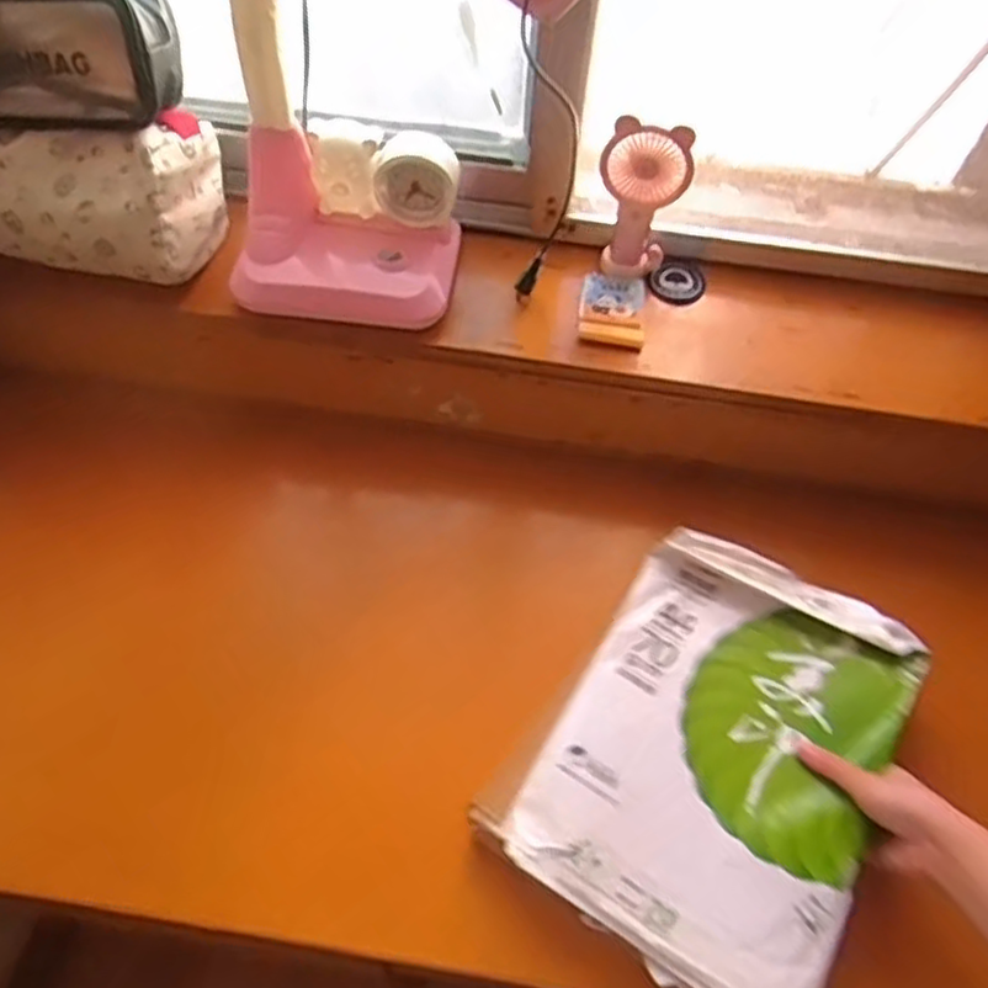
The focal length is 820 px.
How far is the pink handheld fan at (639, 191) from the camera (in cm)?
78.0
